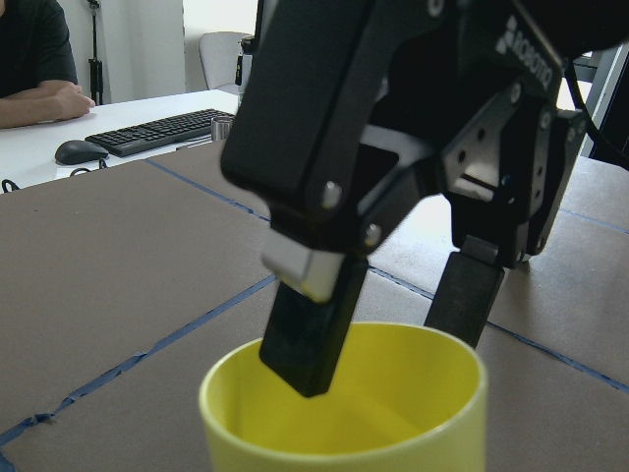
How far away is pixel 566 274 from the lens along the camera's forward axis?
23.24 inches

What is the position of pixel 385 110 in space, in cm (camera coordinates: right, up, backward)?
(2.0, 3.6, -12.9)

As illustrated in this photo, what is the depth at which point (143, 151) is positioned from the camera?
108.6cm

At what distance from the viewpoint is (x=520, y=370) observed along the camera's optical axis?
42.9cm

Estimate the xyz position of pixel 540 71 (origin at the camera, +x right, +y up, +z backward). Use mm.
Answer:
(73, 54, -148)

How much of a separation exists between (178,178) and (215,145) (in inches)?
7.10

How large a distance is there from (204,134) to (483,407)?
1203 millimetres

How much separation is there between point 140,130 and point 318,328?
1.182 m

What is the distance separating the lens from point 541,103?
0.156 meters

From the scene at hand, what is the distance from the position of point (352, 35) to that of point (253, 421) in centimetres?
12.2

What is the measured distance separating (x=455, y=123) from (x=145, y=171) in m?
0.713

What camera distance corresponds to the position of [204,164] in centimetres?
80.6

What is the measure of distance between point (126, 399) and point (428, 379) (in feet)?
0.934

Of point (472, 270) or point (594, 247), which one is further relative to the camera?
point (594, 247)

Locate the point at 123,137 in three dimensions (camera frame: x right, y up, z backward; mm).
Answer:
(-464, 246, -1107)

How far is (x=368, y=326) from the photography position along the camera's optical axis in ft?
0.549

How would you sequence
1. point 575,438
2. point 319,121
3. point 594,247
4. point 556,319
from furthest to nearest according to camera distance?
point 594,247 > point 556,319 > point 575,438 > point 319,121

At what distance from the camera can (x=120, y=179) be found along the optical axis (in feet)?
2.357

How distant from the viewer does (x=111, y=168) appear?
75.4 centimetres

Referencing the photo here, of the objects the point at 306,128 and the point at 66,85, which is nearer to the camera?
the point at 306,128

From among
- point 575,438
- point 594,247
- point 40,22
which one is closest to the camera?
point 575,438

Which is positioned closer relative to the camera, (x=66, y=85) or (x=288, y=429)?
(x=288, y=429)

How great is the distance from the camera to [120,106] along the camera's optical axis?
138.5cm
